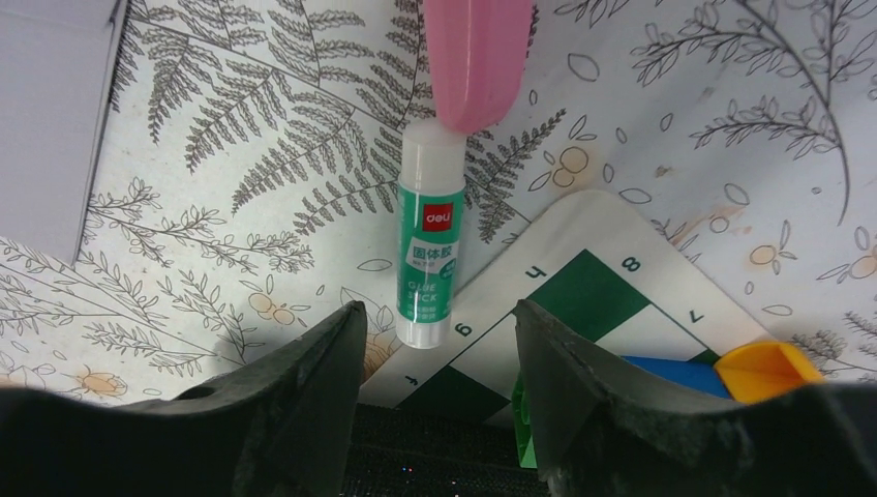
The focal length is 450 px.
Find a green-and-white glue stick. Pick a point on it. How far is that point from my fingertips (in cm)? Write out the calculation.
Where the fingertips would meet: at (440, 308), depth ~ 14.9 cm
Green-and-white glue stick: at (429, 238), depth ~ 13.1 cm
Forward = object depth - fingertip depth = 13.1 - 14.9 = -1.8 cm
Right of the fingertips ~ -0.3 cm
Down from the fingertips ~ -2.3 cm
Distance = sqrt(forward**2 + right**2 + down**2) = sqrt((-1.8)**2 + (-0.3)**2 + (-2.3)**2) = 2.9 cm
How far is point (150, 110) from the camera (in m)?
0.131
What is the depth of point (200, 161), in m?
0.140
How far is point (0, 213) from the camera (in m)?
0.152
